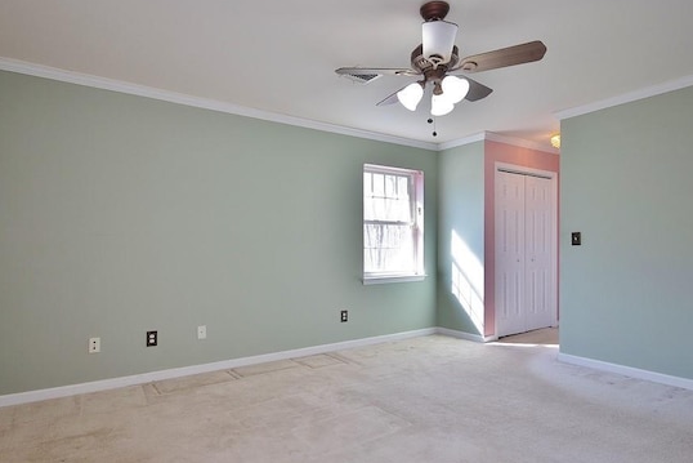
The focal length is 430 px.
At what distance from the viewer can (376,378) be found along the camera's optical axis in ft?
11.6

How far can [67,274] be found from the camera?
313 cm

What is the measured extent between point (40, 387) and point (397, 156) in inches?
158

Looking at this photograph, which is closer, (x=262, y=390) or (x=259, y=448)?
(x=259, y=448)

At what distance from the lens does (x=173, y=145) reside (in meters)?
3.62

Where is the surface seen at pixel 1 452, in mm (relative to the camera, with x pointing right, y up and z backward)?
(-1835, -1174, -2235)

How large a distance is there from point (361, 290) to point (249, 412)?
214 centimetres

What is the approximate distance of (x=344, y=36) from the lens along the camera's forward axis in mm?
2662

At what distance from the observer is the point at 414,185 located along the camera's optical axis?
5.37 m

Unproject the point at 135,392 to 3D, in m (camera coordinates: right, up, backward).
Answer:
(-1.57, -1.20, -3.15)

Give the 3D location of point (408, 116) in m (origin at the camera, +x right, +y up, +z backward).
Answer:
(0.61, 1.11, -4.26)

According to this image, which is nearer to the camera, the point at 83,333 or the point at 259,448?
the point at 259,448

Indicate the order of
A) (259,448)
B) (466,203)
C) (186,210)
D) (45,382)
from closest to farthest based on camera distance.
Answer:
(259,448)
(45,382)
(186,210)
(466,203)

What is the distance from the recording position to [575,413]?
2799 mm

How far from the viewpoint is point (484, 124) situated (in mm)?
4557

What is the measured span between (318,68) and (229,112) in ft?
3.81

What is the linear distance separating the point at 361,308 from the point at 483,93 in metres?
2.77

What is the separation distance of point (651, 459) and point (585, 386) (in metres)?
1.21

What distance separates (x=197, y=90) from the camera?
11.7ft

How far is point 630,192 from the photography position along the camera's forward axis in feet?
12.1

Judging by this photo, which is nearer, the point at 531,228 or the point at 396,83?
the point at 396,83

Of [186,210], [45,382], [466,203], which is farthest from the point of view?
[466,203]

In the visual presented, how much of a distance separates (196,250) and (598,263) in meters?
3.56
